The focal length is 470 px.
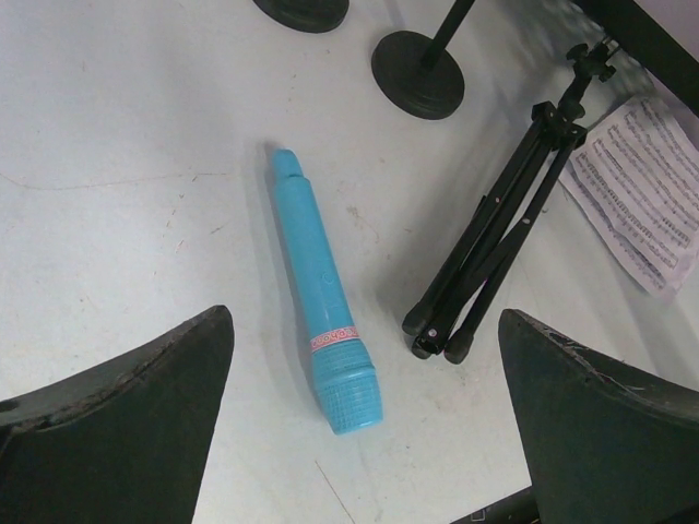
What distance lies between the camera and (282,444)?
33.1 centimetres

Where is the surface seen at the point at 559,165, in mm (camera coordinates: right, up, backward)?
(220, 101, -480)

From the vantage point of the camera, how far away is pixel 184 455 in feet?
0.369

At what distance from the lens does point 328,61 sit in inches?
19.12

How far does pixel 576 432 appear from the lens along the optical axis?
3.60 inches

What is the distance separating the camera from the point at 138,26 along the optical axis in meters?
0.418

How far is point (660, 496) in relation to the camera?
0.213 ft

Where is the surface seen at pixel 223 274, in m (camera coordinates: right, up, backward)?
(-0.096, -0.010, -0.361)

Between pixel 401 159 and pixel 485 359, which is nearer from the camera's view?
pixel 485 359

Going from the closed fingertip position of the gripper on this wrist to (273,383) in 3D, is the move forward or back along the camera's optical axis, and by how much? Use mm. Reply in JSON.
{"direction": "forward", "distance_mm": 195}

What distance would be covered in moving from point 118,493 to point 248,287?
284 mm

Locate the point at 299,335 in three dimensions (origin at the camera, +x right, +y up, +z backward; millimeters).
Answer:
(-38, -57, -365)

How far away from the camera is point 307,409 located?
0.346 metres

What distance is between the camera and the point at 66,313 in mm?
313

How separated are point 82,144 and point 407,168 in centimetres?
28.3

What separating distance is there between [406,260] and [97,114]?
0.280m

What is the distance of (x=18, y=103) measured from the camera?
0.354 metres

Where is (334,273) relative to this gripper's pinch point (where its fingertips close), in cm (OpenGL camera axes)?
(-1.5, 1.0, -21.1)

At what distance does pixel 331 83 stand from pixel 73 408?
0.451 metres

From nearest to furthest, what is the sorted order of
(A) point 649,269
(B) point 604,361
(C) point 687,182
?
1. (B) point 604,361
2. (A) point 649,269
3. (C) point 687,182

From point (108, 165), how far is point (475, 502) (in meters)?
0.387

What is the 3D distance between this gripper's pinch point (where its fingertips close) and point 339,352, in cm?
18.6

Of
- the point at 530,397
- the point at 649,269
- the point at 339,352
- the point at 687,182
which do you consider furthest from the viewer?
the point at 687,182

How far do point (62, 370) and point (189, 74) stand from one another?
0.867 feet

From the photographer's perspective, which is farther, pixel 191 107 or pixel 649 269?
pixel 649 269

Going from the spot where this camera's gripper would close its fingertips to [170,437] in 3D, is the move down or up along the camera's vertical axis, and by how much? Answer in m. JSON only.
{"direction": "down", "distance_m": 0.021}

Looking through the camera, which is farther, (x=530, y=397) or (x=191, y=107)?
(x=191, y=107)
